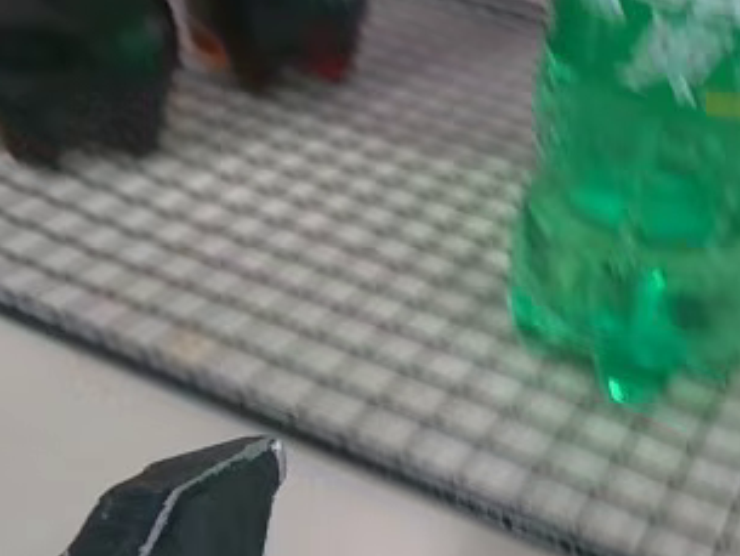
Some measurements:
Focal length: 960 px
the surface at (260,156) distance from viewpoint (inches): 12.2
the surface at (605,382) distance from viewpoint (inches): 8.6
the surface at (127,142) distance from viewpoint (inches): 11.5
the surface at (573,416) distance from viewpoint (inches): 8.3
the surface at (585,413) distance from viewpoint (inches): 8.3
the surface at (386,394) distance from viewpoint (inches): 8.4
